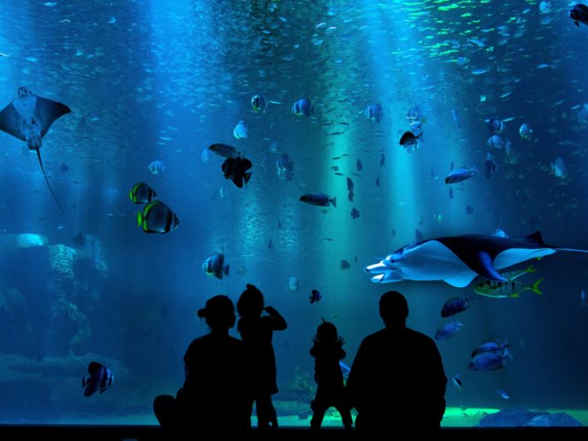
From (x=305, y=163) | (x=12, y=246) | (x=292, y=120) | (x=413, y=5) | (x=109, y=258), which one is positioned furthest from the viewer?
(x=109, y=258)

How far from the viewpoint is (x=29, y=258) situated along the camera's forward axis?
2424 cm

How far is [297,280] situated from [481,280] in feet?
21.2

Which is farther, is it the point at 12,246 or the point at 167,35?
the point at 12,246

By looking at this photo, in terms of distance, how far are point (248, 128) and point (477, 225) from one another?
52.5 ft

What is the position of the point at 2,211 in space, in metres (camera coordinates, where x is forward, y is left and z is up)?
(29.93, 20.01, 0.62)

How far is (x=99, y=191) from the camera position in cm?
2612

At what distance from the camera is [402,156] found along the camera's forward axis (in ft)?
64.7

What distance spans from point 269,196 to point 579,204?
15.5 metres

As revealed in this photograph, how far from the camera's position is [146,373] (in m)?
26.2

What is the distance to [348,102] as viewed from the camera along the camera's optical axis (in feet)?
49.4

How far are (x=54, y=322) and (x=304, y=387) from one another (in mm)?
13154

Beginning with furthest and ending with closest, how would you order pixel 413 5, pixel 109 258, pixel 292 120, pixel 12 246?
pixel 109 258 > pixel 12 246 > pixel 292 120 > pixel 413 5

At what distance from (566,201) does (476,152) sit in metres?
6.37

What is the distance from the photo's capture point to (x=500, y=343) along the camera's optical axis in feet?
24.1

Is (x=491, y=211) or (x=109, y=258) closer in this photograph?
(x=491, y=211)

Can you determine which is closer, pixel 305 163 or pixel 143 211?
pixel 143 211

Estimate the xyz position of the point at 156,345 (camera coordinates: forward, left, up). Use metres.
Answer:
(27.69, 8.70, -7.87)

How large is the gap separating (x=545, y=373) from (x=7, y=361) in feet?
84.1

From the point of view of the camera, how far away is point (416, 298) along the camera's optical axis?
47.7m

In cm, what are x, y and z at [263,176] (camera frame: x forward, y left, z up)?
(2219, 155, 220)

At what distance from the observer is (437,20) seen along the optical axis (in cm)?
1126

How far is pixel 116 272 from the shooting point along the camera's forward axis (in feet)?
93.7
